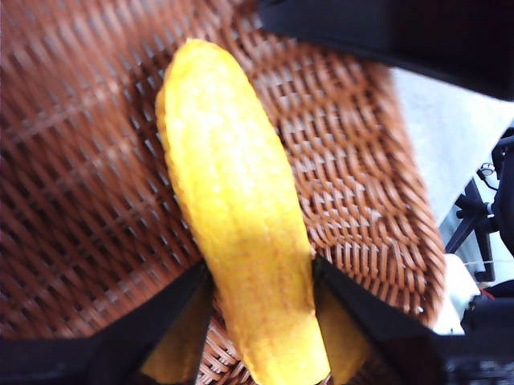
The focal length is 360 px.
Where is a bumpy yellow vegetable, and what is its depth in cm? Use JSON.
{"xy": [234, 216], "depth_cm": 11.3}
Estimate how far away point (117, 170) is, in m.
0.14
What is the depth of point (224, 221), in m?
0.11
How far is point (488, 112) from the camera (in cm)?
54.7
